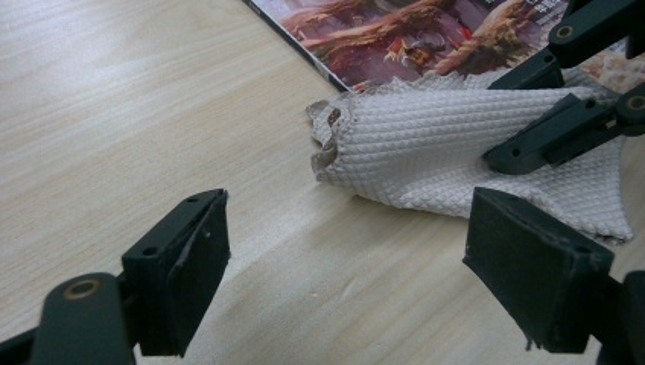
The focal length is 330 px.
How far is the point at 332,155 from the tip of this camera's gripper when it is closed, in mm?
18

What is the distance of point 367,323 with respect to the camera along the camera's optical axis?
0.12 meters

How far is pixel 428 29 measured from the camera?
0.646 ft

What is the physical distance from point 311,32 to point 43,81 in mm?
137

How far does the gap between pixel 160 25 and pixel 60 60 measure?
0.05m

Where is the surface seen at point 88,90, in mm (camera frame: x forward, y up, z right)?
(160, 45, -114)

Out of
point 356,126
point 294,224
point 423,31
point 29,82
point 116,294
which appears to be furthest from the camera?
point 423,31

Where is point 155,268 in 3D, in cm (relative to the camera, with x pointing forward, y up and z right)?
(6.0, -1.6, -3.1)

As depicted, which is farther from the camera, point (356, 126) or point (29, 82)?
point (29, 82)

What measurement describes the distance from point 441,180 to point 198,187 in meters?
0.10

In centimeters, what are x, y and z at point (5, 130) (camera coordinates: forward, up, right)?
(14.5, 2.3, -14.0)

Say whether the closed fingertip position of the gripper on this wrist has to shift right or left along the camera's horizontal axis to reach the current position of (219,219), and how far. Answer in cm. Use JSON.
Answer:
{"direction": "left", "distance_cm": 3.7}

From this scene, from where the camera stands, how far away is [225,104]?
164 mm

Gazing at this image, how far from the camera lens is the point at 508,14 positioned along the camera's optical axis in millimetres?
212

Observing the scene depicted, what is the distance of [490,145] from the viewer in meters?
0.13

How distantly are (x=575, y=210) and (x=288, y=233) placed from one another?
0.12 meters

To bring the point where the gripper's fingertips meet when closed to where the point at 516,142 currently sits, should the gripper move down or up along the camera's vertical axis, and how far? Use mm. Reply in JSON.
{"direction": "up", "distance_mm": 23}

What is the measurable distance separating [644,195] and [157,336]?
8.24 inches

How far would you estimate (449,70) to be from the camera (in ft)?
0.59

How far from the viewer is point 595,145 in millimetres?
119

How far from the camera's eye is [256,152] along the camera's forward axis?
0.496ft

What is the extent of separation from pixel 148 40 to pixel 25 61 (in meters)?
0.06

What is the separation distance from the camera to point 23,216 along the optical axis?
0.13 m

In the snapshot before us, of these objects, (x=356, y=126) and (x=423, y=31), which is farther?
(x=423, y=31)

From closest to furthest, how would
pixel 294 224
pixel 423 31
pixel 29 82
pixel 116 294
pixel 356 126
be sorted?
pixel 116 294
pixel 356 126
pixel 294 224
pixel 29 82
pixel 423 31

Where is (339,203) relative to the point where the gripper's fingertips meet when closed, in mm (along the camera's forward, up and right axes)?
(29, -1, -2)

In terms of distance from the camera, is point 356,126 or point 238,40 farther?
point 238,40
